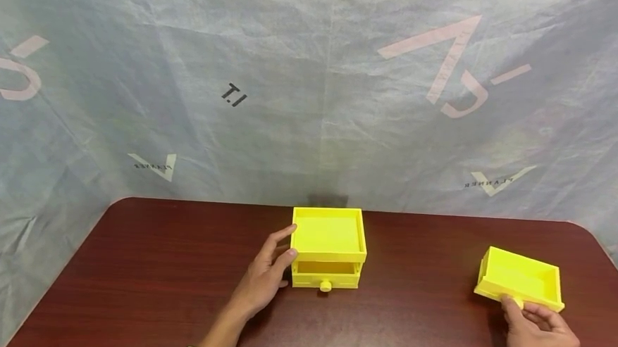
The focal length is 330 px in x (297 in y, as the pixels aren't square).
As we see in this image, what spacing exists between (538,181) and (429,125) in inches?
11.33

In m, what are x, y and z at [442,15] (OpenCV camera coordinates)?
(0.149, -0.196, 0.382)

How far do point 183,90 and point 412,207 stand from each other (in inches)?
19.20

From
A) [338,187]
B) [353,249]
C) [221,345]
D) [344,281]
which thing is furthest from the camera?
[338,187]

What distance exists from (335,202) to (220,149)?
25.5 cm

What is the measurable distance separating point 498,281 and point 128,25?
63.5 centimetres

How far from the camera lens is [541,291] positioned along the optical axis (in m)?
0.491

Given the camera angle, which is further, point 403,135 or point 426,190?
point 426,190

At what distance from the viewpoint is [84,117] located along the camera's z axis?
561 millimetres

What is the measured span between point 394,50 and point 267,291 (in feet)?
1.238

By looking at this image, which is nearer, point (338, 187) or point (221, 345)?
point (221, 345)

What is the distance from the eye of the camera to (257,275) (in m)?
0.451

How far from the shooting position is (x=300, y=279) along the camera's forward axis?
542 mm

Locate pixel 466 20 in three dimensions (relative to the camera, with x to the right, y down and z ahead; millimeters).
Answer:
(177, -190, 383)

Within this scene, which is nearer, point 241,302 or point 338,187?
point 241,302

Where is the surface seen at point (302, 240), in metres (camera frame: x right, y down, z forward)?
(-0.010, 0.115, 0.505)

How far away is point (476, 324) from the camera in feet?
1.670

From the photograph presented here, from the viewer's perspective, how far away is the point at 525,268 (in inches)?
20.26

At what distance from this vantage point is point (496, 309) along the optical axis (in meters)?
0.530

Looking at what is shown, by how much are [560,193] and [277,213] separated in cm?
55.4

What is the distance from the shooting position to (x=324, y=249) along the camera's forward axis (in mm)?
490

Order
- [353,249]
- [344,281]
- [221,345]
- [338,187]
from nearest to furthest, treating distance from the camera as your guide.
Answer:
[221,345] < [353,249] < [344,281] < [338,187]

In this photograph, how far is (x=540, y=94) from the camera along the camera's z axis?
47.0 cm
